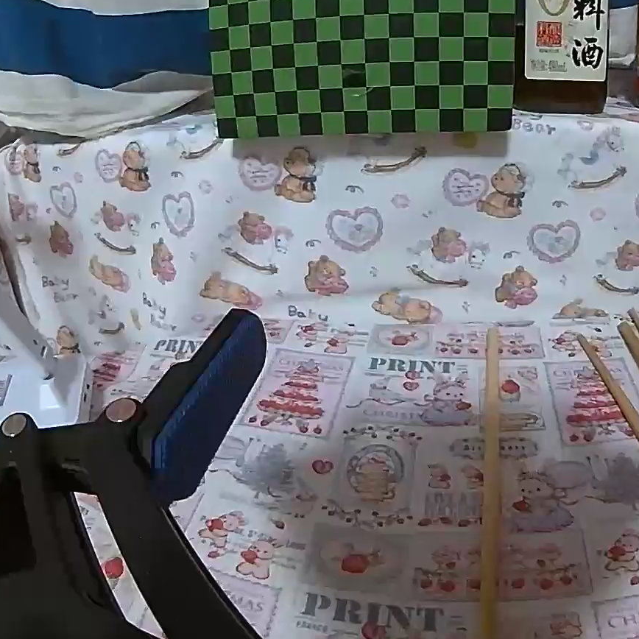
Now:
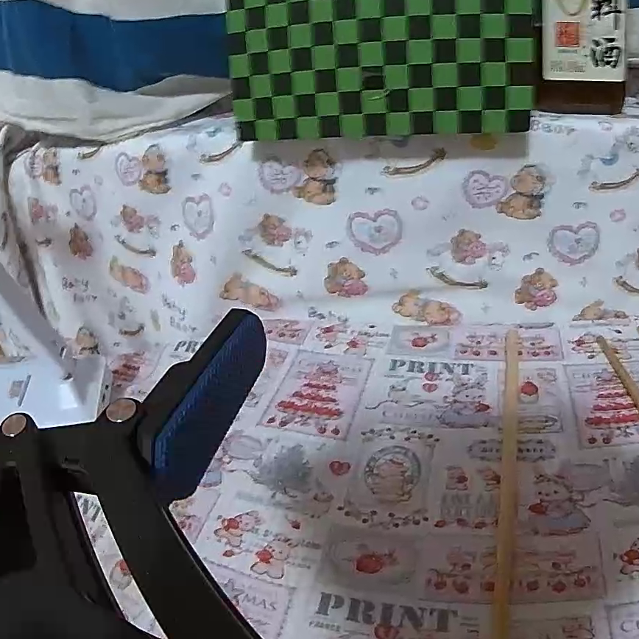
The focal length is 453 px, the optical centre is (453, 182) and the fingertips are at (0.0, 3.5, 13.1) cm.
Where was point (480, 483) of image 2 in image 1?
[463, 481]
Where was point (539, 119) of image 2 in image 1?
[520, 118]
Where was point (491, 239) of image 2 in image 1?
[471, 237]
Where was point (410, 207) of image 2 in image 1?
[390, 205]
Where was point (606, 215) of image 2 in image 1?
[586, 214]
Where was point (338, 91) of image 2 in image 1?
[319, 89]
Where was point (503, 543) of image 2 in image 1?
[488, 541]
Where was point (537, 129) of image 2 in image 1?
[518, 128]
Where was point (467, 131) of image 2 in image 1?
[448, 129]
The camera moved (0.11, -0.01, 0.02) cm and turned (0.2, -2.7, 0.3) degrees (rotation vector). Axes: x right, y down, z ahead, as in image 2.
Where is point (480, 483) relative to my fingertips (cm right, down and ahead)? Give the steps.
In image 1: (463, 481)
Lens distortion: too large to triangulate
Depth ~ 18.1 cm
Right of the camera ~ 1.3 cm
Down from the camera ~ 14.3 cm
Offset = (right, down, depth) - fingertips = (1.3, 14.3, 18.1) - (0.0, 3.5, 13.1) = (1.3, 10.8, 5.0) cm
Between the fingers? no
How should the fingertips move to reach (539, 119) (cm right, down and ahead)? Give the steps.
In image 1: (520, 118)
Lens distortion: small
With the camera's turn undone = (520, 118) rotated by (-0.2, 2.7, -0.3) degrees = (542, 119)
Parallax in x = 542 - 539 = 3 px, too small to triangulate
Depth ~ 28.1 cm
Right of the camera = (x - centre x) * depth / focal length = (539 - 453) * 28.1 / 453 = 5.3 cm
Down from the camera = (y - centre y) * depth / focal length = (119 - 182) * 28.1 / 453 = -3.9 cm
Offset = (right, down, depth) - fingertips = (5.3, -3.9, 28.1) - (0.0, 3.5, 13.1) = (5.3, -7.4, 15.0) cm
Between the fingers? no
